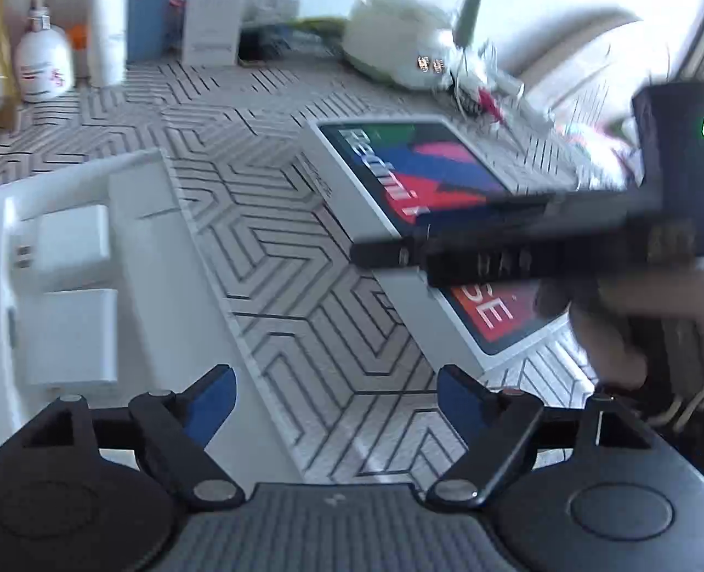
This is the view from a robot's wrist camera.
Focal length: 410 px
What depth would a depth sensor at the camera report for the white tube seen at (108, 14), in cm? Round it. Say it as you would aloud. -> thirty-one centimetres
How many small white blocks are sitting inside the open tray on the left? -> There are two white blocks in the tray.
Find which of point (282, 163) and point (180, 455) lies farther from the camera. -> point (282, 163)
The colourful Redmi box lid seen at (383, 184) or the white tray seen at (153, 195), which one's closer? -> the white tray
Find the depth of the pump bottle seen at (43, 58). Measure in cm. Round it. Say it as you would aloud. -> twenty-nine centimetres
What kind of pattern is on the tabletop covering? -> dark geometric maze-like lines
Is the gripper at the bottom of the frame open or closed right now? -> It's open, with a wide gap between the two blue-padded fingers.
